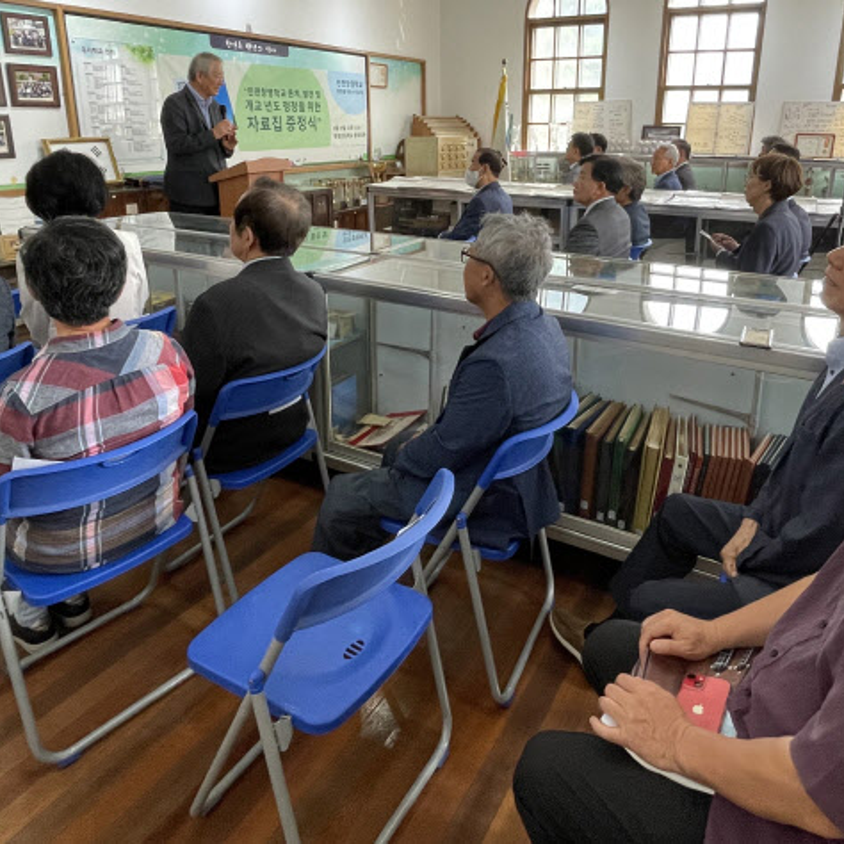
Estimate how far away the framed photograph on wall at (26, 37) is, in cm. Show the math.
Opposite edges: (1, 31), (51, 31)
Actual span ≈ 32.8 cm
Apparent span = 51 - 1 = 50 px
Focal length ≈ 760 px
Distance = focal length · actual span / apparent span = 760 · 32.8 / 50 = 498.6 cm
